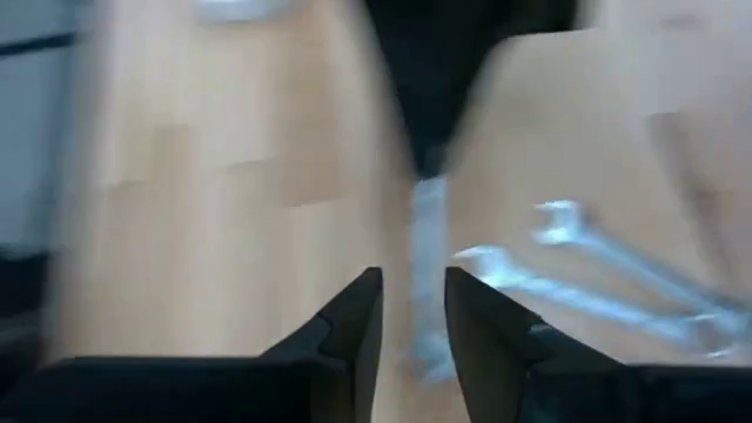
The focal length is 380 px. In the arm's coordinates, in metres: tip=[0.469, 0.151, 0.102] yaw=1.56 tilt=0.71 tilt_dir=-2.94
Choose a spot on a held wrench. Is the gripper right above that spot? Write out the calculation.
Held wrench: at (427, 254)
Where the gripper would land: (430, 308)
Error right in the picture ≈ 0.000 m
Error up in the picture ≈ 0.029 m
Picture right, in the arm's axes = (cos(yaw), sin(yaw)) = (cos(1.56), sin(1.56)) = (0.011, 1.000)
Picture up, in the arm's axes = (-sin(yaw), cos(yaw)) = (-1.000, 0.011)
Move = error right × picture right + error up × picture up = 0.000 × (0.011, 1.000) + 0.029 × (-1.000, 0.011) = (-0.029, 0.000) m
Goal = tip + move = (0.469, 0.151) + (-0.029, 0.000) = (0.440, 0.151) m
Length of the move = √((-0.029)² + 0.000²) = 0.029 m
Lined up (within 0.02 m)? 0.029 ≥ 0.02, so no
